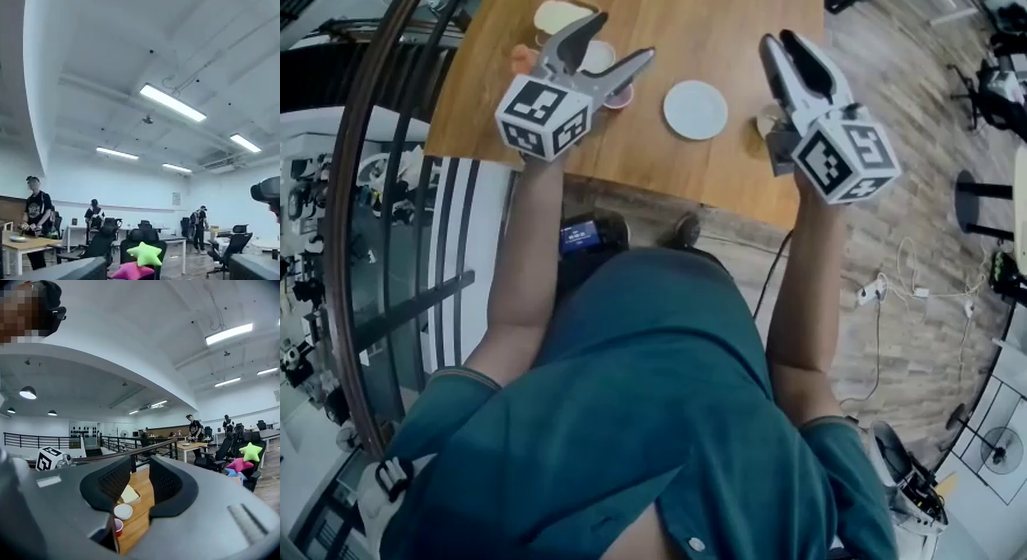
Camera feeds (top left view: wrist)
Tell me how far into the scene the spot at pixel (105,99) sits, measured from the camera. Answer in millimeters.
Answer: 3691 millimeters.
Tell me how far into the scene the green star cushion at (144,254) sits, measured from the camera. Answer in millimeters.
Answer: 1355 millimeters.
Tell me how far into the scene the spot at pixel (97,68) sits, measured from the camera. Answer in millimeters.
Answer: 3244 millimeters.
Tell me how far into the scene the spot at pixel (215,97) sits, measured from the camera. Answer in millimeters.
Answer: 3578 millimeters.
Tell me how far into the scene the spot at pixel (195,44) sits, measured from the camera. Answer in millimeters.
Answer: 2556 millimeters.
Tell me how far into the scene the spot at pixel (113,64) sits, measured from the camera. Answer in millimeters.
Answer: 3143 millimeters.
